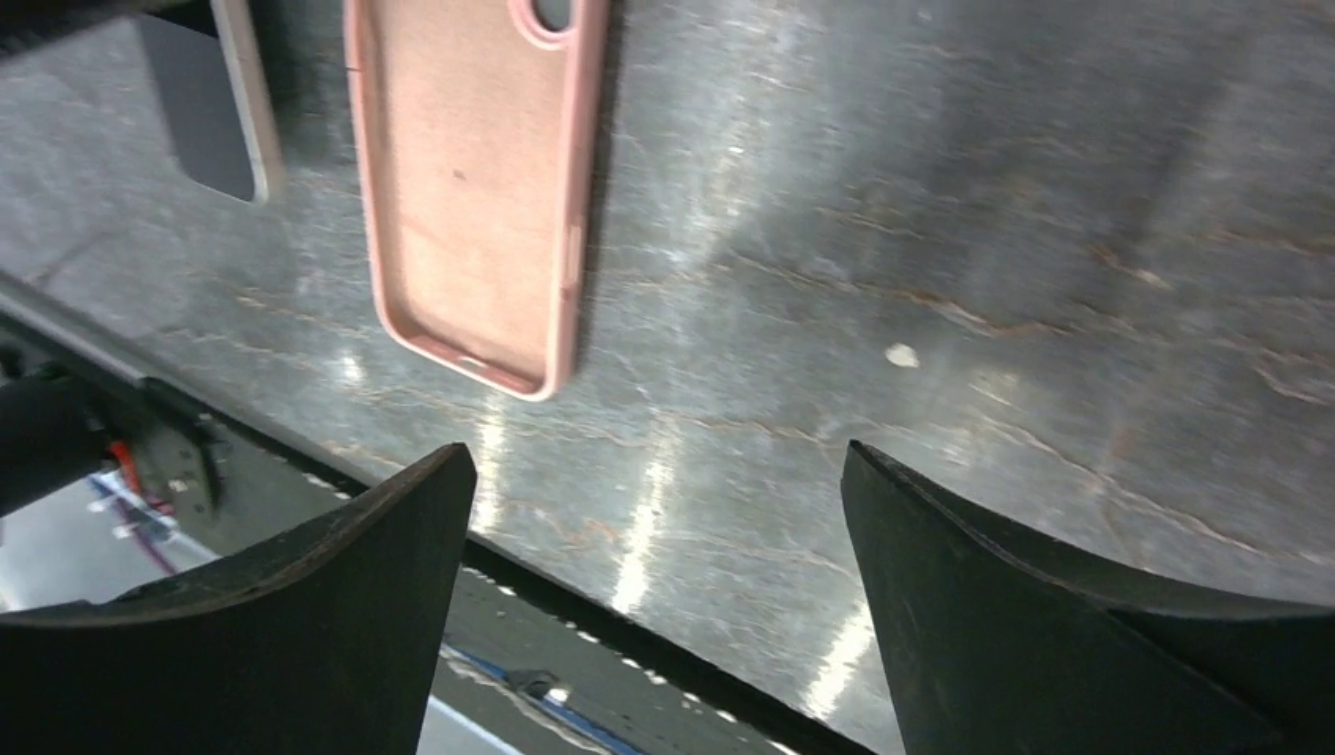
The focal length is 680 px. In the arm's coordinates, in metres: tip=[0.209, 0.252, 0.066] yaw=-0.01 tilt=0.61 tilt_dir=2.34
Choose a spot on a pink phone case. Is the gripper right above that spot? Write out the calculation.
Pink phone case: pixel (474, 85)
Where the gripper would land: (745, 359)
Error right in the picture ≈ -0.081 m
Error up in the picture ≈ 0.072 m
Picture right, in the arm's axes = (cos(yaw), sin(yaw)) = (cos(-0.01), sin(-0.01)) = (1.000, -0.010)
Picture up, in the arm's axes = (-sin(yaw), cos(yaw)) = (0.010, 1.000)
Move = error right × picture right + error up × picture up = -0.081 × (1.000, -0.010) + 0.072 × (0.010, 1.000) = (-0.080, 0.073) m
Goal = tip + move = (0.209, 0.252) + (-0.080, 0.073) = (0.129, 0.325) m
Distance to move = √((-0.080)² + 0.073²) = 0.108 m
Lined up (within 0.02 m)? 0.108 ≥ 0.02, so no
